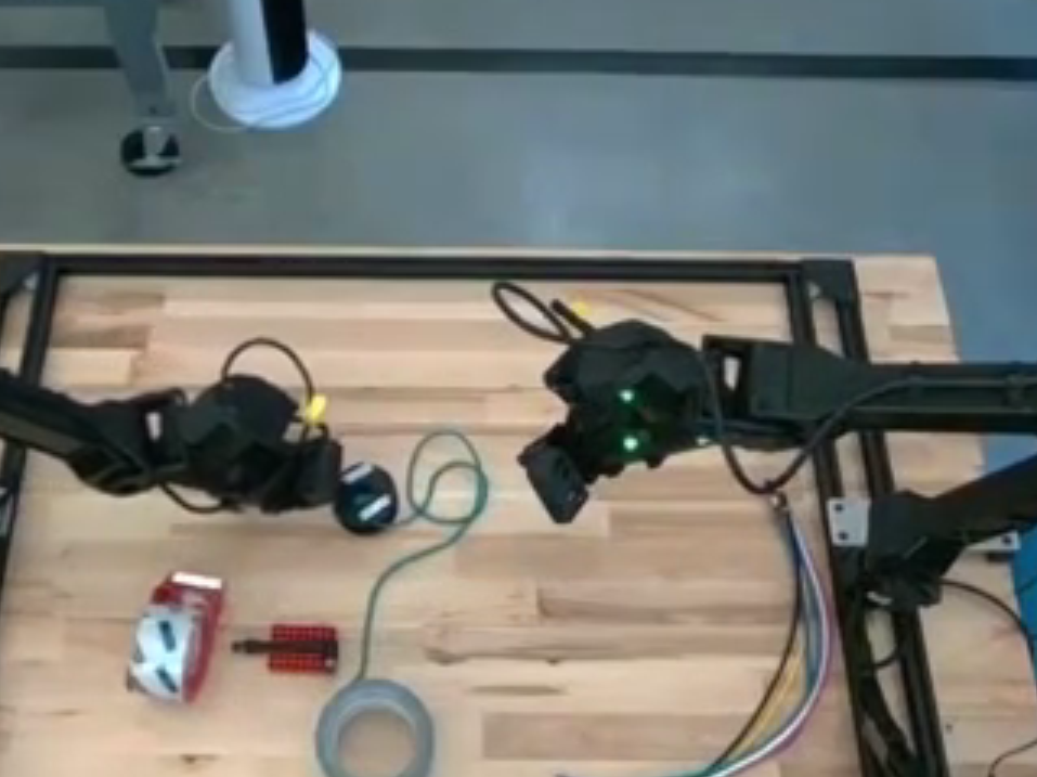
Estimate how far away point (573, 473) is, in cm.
84.0
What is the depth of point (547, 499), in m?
0.836
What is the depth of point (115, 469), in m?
0.870
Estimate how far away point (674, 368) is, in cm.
75.8
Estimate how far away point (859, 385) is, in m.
0.732
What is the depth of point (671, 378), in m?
0.765
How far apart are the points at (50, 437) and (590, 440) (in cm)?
43.6
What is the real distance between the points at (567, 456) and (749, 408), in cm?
15.4
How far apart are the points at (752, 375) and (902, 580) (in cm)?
30.2
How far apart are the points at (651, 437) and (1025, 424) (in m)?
0.259
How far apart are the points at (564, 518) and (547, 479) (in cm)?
3.7
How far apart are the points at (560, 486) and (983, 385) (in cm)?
30.6
